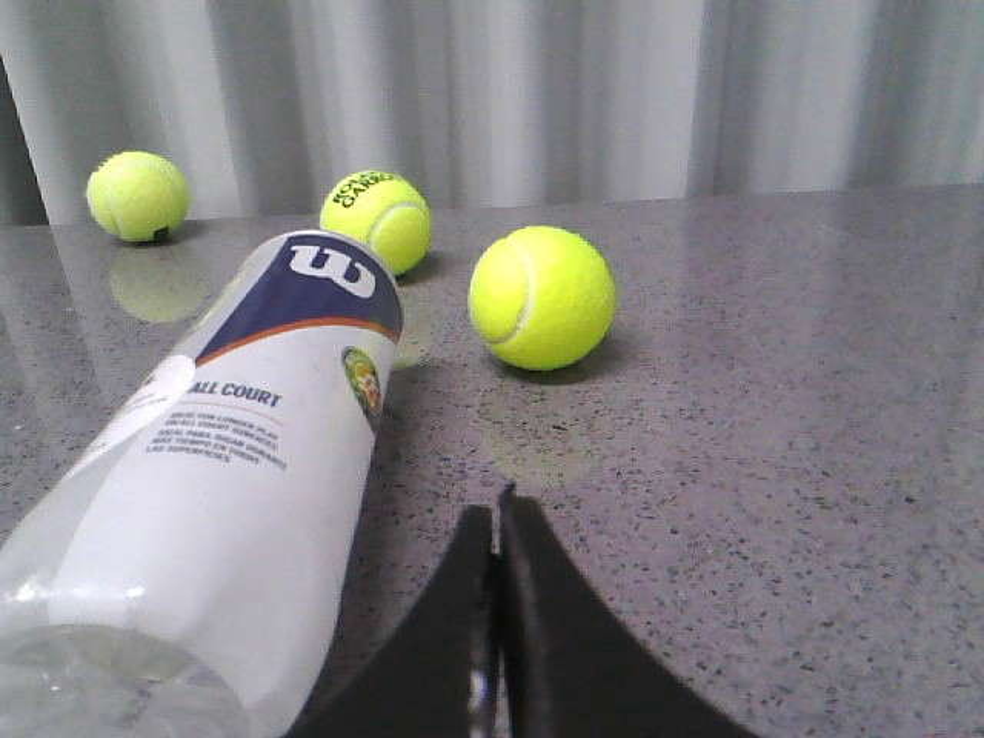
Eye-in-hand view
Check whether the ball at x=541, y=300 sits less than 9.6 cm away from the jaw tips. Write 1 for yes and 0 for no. 0
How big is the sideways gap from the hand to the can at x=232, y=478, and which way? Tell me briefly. Should be 5.9 cm to the left.
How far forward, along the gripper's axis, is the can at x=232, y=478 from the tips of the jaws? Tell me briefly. 5.0 cm or so.
